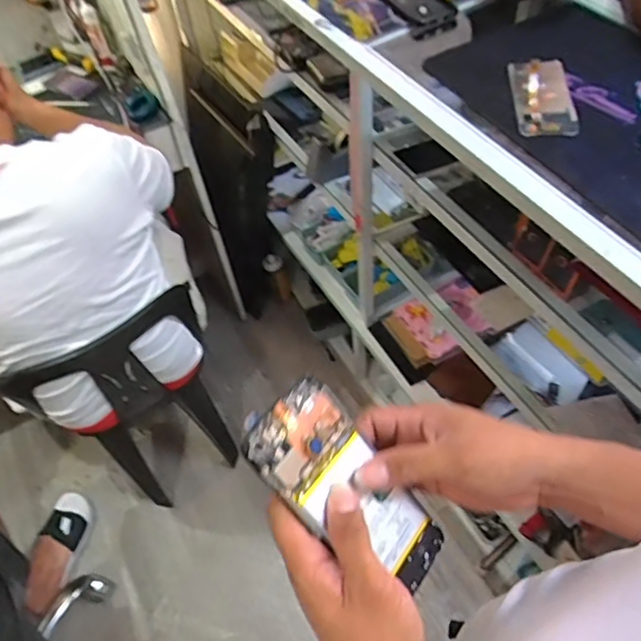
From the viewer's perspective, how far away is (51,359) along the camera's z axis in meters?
0.96

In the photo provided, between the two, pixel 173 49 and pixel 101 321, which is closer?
pixel 101 321

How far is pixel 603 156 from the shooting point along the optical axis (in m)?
0.67

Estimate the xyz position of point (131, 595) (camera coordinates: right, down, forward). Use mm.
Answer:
(-475, 693, 1415)

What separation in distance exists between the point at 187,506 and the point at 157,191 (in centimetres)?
88.4

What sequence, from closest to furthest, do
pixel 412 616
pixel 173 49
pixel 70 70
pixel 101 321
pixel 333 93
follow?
1. pixel 412 616
2. pixel 101 321
3. pixel 333 93
4. pixel 70 70
5. pixel 173 49

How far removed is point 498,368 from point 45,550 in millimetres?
1200

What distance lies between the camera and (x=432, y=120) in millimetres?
744

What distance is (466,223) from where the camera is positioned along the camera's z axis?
892 mm

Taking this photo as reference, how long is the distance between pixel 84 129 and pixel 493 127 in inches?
24.81

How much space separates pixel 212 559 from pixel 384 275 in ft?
2.81

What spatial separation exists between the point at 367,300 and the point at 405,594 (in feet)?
3.70

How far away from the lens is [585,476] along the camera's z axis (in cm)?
38.3

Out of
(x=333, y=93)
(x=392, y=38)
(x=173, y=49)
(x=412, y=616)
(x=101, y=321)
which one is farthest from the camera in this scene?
(x=173, y=49)

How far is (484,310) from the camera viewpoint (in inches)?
44.00

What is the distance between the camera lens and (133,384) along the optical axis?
3.691ft

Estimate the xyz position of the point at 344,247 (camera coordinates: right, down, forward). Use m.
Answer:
(0.065, -0.199, 1.529)

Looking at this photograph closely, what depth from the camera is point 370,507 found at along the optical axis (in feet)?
1.24

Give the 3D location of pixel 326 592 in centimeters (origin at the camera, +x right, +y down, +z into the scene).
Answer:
(0.3, 16.0, 33.0)

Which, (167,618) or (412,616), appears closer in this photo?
(412,616)

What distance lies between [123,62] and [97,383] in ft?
2.53

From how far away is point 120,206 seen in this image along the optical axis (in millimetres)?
901

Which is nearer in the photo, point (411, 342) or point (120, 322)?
point (120, 322)
